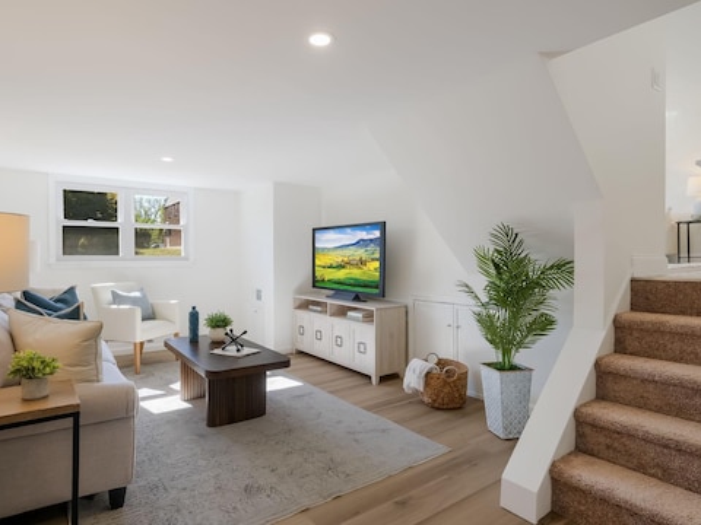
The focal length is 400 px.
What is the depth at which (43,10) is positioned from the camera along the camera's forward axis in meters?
1.49

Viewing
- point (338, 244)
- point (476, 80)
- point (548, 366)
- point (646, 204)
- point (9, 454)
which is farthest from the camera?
point (338, 244)

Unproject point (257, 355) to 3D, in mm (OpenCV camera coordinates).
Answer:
(-730, 722, 3112)

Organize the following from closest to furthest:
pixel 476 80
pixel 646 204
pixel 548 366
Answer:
pixel 476 80
pixel 646 204
pixel 548 366

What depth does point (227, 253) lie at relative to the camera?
5627mm

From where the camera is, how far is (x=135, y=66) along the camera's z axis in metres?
1.96

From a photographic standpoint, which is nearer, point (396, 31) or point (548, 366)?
point (396, 31)

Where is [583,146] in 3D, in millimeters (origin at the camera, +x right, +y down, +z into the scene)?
(1241, -623, 2249)

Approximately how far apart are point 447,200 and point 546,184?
0.77m

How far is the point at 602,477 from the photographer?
1.82 metres

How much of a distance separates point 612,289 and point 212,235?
4.64 metres

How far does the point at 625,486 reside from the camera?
175 cm

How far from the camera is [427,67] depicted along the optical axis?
6.73ft

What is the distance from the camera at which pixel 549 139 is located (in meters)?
2.30

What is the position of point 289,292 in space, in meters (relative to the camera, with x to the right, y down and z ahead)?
(-0.79, 0.39, 5.18)

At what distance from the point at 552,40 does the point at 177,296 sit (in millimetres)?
4859

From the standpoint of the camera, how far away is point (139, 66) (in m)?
1.96

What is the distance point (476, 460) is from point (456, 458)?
0.39ft

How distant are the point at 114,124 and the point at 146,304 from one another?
2340 millimetres

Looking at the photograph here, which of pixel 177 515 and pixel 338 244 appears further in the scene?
pixel 338 244

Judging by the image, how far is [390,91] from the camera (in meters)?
2.33

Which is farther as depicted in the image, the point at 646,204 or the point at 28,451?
the point at 646,204

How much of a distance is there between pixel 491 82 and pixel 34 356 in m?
2.48
